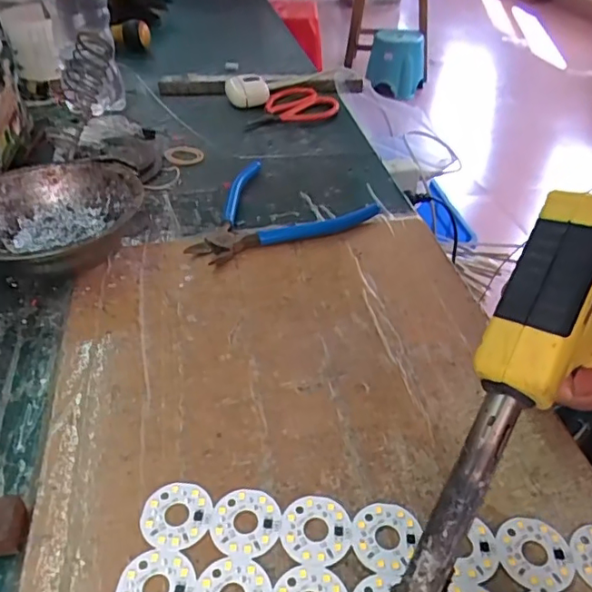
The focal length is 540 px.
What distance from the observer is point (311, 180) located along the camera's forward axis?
48.3 centimetres

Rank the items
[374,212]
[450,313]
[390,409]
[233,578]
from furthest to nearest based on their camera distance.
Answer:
[374,212] → [450,313] → [390,409] → [233,578]

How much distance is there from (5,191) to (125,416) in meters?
0.227

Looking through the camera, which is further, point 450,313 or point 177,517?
point 450,313

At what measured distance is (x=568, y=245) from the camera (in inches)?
7.69

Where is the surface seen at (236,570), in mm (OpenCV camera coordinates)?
(-24, 112, 222)

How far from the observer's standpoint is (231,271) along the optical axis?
0.374 metres

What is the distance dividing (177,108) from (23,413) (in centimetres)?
40.6

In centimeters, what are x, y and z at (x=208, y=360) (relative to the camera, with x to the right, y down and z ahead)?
(-5.1, 3.7, 31.3)

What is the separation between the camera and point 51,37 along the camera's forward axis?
0.573 metres

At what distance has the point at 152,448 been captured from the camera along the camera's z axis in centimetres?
26.6

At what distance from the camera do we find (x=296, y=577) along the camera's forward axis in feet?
0.720

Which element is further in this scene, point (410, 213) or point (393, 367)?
point (410, 213)

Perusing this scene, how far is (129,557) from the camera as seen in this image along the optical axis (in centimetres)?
22.5

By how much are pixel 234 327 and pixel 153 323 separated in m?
0.049

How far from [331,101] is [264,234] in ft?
0.910

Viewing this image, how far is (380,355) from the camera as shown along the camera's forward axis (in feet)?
1.046

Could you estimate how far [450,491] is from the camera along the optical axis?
0.188 meters

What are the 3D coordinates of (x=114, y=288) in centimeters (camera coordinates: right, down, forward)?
(-12.0, -0.5, 36.0)

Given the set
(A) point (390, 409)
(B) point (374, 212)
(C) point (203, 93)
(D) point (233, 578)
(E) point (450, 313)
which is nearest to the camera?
(D) point (233, 578)

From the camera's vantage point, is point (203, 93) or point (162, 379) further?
point (203, 93)

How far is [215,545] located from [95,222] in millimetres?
269

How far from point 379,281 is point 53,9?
432 mm
